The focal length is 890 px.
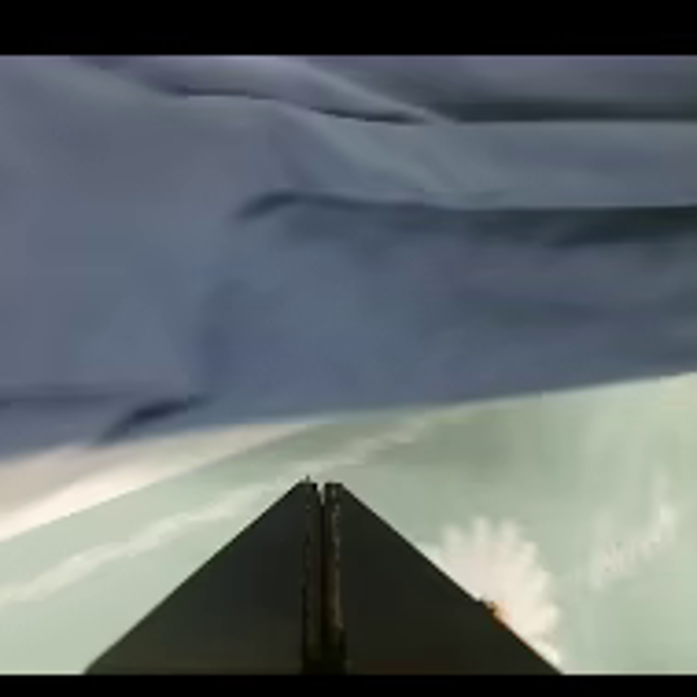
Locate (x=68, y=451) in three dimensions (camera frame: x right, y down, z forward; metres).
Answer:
(-0.100, 0.037, 0.313)

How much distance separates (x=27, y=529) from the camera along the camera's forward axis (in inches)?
11.79

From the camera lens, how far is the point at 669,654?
50.9 centimetres

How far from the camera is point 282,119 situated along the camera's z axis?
39.6 cm

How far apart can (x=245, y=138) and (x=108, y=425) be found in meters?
0.140

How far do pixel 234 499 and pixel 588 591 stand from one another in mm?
226

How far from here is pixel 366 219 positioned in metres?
0.417

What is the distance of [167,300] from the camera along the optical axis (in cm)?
34.7

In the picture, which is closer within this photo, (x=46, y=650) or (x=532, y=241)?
(x=46, y=650)

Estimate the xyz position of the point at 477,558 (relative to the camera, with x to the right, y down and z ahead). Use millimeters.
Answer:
(63, 102, 429)

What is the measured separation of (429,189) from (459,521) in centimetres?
16.3

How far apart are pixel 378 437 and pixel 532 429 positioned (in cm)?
10.7

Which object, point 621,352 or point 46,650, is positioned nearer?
point 46,650

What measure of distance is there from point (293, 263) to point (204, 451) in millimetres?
94

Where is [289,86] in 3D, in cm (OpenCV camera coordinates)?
(-2.7, -11.8, 40.3)

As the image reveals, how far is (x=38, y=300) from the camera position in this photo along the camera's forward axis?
0.314 m

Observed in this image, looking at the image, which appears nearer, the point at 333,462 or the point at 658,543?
the point at 333,462

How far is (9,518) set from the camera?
296mm

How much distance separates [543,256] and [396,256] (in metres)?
0.108

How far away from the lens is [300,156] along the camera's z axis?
0.398m

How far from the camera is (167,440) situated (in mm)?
337
